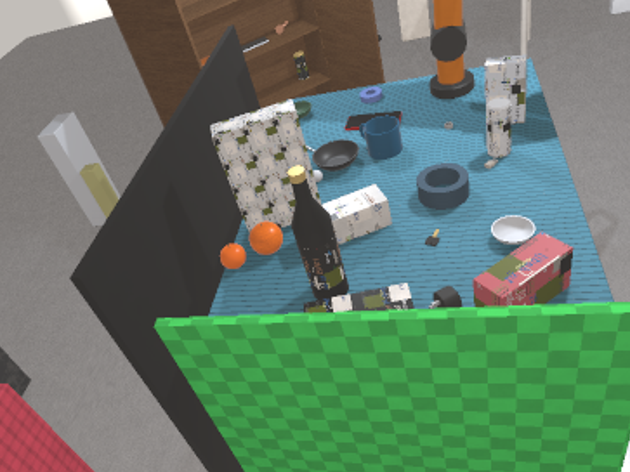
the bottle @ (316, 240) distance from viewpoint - 3.3 ft
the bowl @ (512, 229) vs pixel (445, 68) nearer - The bowl @ (512, 229)
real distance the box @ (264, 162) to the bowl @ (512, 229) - 1.8 ft
